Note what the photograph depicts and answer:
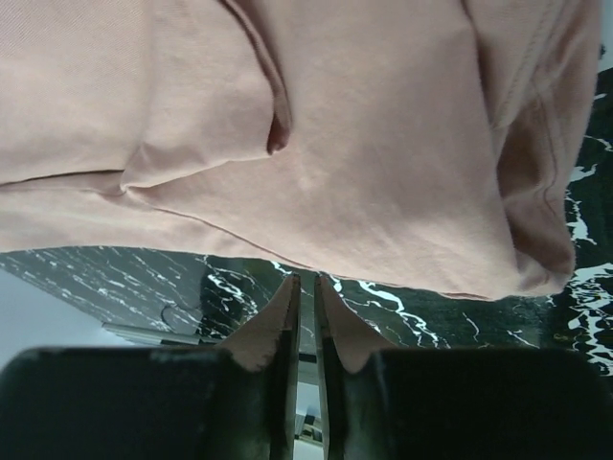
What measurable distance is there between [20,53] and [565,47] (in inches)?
8.82

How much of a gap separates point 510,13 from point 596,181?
96mm

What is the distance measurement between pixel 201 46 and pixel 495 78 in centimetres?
11.0

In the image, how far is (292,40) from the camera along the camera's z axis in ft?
0.444

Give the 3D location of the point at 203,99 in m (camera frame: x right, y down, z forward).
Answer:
(-0.049, -0.062, 0.173)

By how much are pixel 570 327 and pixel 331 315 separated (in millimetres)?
237

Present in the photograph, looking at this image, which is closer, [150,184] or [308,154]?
[308,154]

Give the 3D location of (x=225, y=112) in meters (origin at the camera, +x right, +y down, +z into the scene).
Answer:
(-0.039, -0.057, 0.174)

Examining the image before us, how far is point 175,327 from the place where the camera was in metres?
0.628

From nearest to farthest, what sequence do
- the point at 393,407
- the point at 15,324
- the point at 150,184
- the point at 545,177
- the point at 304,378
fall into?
the point at 393,407, the point at 545,177, the point at 150,184, the point at 304,378, the point at 15,324

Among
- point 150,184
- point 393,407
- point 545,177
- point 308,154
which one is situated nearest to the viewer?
point 393,407

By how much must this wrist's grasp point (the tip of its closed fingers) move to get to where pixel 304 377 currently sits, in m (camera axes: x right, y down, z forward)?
(-0.008, 0.217, 0.471)

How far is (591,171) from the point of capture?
15.2 cm

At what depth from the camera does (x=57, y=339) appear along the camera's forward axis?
0.789 metres

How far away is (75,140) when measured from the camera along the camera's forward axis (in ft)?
0.756

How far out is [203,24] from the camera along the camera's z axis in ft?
0.464

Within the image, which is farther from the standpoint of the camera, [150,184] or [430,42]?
[150,184]

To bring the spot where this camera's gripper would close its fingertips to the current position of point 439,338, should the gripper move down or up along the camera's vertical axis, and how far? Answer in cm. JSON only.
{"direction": "down", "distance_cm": 7.6}

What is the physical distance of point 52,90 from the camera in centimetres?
19.9

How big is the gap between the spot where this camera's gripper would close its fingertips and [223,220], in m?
0.097

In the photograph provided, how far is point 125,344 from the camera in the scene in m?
0.907

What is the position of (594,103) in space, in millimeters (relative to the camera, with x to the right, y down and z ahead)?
(100, -46, 130)

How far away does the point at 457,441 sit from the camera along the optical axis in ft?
0.097

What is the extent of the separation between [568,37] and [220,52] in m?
0.118

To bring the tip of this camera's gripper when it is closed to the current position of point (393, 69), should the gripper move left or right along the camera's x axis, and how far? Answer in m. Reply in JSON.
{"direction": "right", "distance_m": 0.030}

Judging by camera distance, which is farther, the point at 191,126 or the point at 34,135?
the point at 34,135

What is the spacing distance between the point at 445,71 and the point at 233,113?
0.312ft
